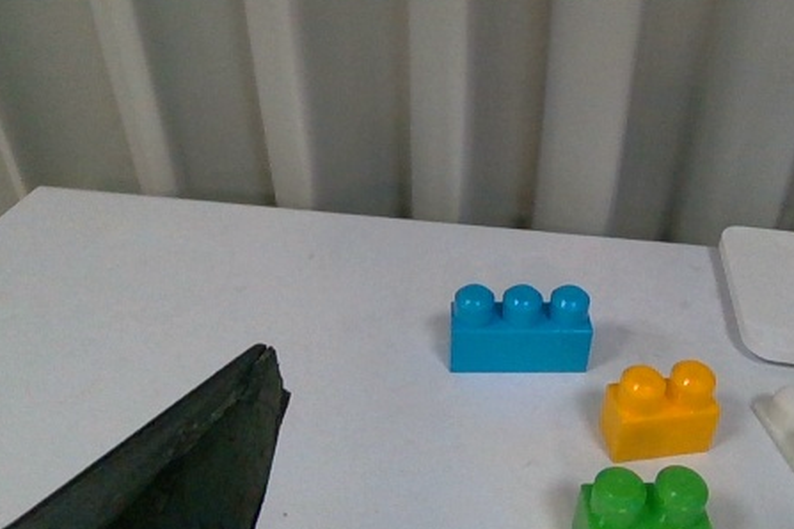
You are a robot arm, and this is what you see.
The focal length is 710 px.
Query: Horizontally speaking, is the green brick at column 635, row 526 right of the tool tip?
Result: Yes
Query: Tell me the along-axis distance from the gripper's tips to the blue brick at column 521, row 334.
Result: Around 0.305 m
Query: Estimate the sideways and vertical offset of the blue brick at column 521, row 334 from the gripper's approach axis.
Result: 0.003 m right and 0.229 m down
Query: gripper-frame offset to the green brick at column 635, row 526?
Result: 0.057 m right, 0.238 m down and 0.158 m forward
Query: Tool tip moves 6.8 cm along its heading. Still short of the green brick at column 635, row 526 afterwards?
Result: Yes
